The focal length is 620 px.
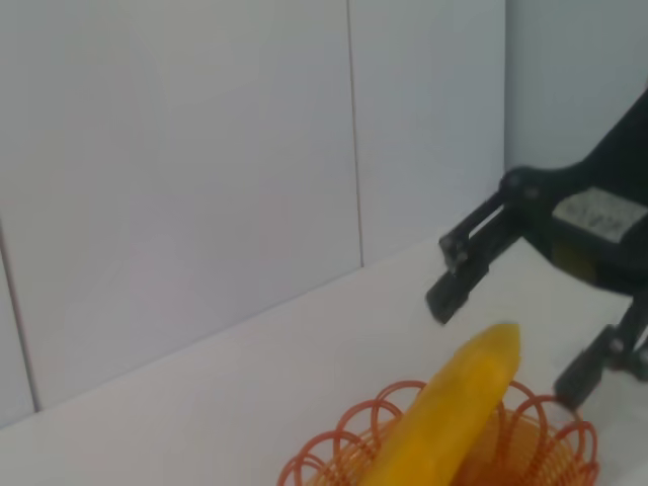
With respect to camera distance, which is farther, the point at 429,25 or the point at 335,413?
the point at 429,25

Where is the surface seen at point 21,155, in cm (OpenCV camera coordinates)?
(-19.3, -5.9, 40.7)

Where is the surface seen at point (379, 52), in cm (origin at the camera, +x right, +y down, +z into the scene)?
(6.6, -20.8, 66.3)

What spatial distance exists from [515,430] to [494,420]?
0.53 inches

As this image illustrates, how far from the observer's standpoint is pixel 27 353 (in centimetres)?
43.5

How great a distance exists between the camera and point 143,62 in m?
0.460

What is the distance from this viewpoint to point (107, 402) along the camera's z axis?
458mm

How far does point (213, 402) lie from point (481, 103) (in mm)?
586

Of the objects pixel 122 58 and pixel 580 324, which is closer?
pixel 122 58

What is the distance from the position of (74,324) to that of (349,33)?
38.2 centimetres

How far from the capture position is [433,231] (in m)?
0.816

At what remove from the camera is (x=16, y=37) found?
1.287 ft

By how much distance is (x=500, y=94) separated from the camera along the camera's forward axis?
0.883 meters

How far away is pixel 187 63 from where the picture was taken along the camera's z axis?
1.600ft

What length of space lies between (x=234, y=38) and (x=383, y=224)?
296 mm

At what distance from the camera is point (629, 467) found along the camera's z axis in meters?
0.348

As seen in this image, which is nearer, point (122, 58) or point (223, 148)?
point (122, 58)
